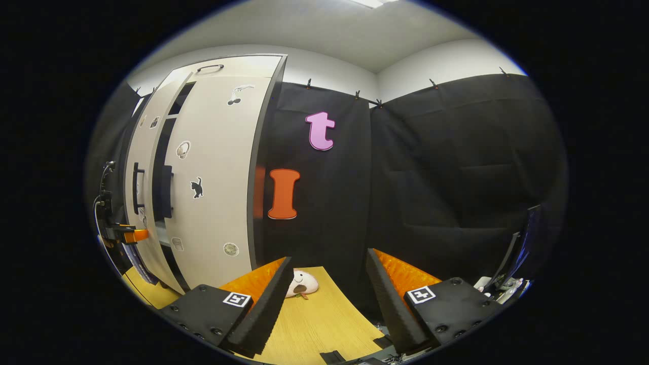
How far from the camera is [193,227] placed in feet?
1.08

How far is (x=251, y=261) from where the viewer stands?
424mm

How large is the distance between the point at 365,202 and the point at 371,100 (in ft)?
3.51

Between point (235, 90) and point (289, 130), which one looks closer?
point (235, 90)

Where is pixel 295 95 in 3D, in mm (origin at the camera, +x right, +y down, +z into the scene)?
(-228, -782, 1025)

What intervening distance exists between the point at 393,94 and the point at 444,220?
1717 mm

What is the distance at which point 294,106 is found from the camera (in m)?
1.01

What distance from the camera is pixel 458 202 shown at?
2.048 feet

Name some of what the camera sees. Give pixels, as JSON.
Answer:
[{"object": "wooden table", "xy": [314, 325]}]

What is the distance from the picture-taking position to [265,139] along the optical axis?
55.5cm

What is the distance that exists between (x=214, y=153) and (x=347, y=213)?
0.93 metres

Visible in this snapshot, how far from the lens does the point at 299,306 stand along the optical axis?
1.842 ft

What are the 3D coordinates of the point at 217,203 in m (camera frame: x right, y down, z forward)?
(-0.299, 0.052, 0.373)

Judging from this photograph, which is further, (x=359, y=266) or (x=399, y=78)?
(x=399, y=78)

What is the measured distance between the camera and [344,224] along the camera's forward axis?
1101 millimetres

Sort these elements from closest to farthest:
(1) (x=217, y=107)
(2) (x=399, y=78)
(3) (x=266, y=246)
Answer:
(1) (x=217, y=107) → (3) (x=266, y=246) → (2) (x=399, y=78)

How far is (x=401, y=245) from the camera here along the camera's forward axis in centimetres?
89.2

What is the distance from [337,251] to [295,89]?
1412mm
